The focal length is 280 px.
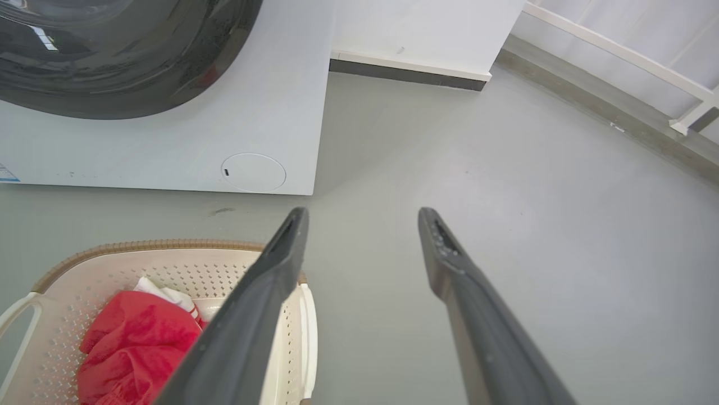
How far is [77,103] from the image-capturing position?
326mm

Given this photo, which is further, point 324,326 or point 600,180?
point 600,180

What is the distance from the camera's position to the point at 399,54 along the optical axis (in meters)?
0.97

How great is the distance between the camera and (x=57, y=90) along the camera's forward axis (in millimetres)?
314

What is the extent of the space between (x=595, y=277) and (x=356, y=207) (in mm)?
583

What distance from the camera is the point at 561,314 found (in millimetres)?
546

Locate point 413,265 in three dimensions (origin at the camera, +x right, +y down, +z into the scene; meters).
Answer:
(0.118, 0.137, 0.573)

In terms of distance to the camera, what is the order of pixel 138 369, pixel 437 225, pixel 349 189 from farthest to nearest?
pixel 349 189 → pixel 138 369 → pixel 437 225

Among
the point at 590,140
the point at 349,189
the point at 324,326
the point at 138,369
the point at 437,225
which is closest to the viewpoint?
the point at 437,225

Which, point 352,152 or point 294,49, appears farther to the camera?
point 352,152

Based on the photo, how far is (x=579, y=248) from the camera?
0.67 meters

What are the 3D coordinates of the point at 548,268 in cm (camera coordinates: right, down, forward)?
(43.8, 15.7, 61.6)

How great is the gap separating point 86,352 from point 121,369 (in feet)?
0.27

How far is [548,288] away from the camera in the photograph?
58.1 centimetres

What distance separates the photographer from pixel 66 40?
0.29 metres

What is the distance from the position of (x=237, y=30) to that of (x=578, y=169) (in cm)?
105.4

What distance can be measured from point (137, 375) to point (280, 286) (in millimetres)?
356

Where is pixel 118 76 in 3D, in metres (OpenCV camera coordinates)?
(-0.276, -0.143, 0.309)

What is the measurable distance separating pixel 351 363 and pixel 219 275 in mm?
248

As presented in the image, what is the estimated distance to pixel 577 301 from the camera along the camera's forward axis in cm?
57.2

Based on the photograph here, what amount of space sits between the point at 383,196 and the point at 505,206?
0.33 m

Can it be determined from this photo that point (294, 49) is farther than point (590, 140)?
No

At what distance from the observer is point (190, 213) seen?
1.822ft
